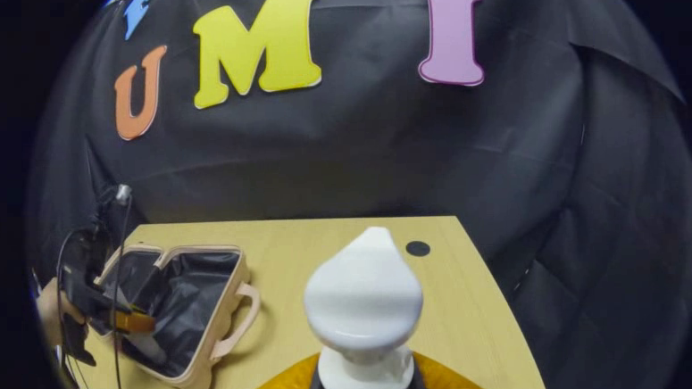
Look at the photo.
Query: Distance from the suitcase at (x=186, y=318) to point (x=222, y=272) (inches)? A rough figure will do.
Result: 5
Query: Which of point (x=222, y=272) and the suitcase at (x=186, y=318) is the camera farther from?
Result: point (x=222, y=272)
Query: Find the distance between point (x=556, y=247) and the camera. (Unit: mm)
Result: 759
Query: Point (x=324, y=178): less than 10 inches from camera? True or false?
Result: False
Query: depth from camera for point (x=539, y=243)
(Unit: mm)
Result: 789
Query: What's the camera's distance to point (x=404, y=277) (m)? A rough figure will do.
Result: 0.08
